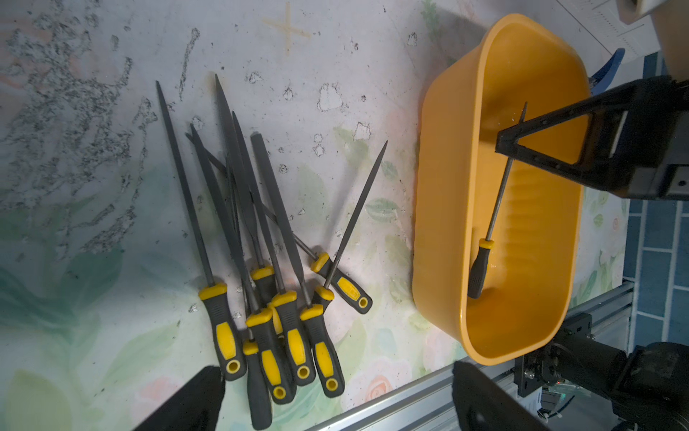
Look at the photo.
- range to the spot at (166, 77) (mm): 140
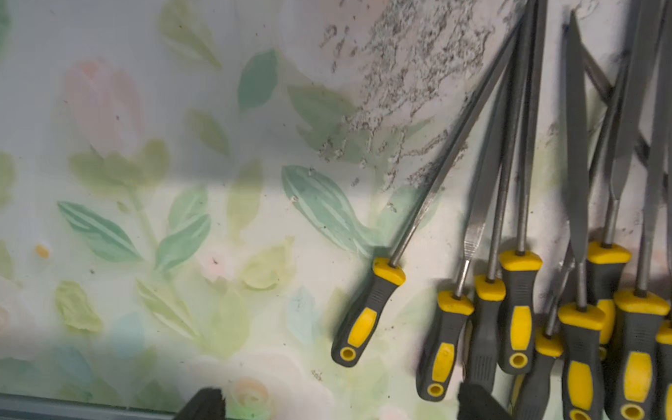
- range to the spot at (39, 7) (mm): 149
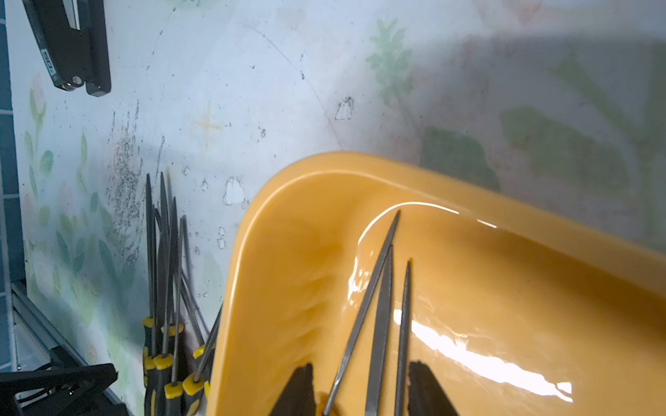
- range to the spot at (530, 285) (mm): 119
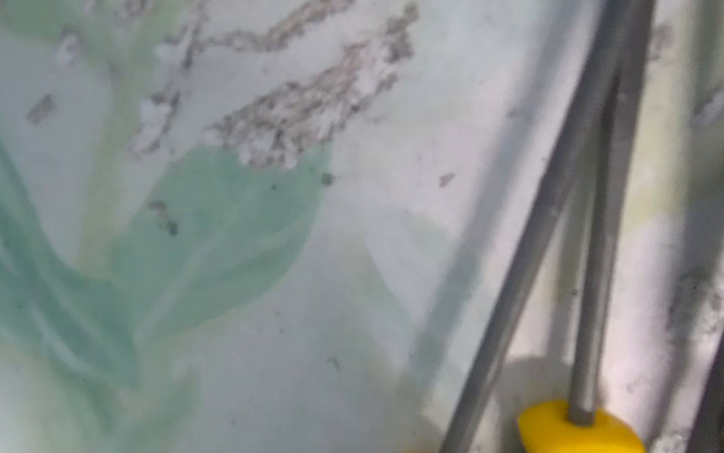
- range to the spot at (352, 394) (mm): 85
